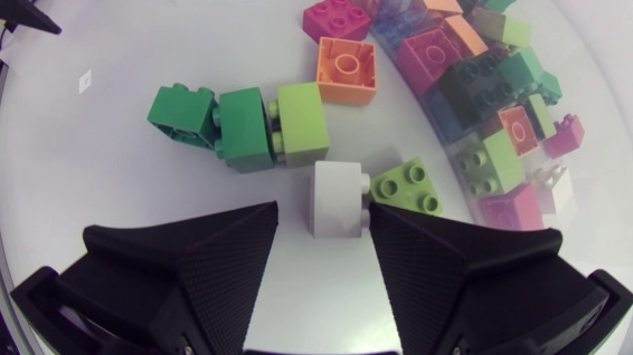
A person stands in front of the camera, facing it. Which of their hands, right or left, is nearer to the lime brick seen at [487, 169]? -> left
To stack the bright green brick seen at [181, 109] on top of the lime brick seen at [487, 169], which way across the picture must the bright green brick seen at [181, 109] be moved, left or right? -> right
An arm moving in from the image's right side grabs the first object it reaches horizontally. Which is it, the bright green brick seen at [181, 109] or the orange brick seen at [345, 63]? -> the orange brick
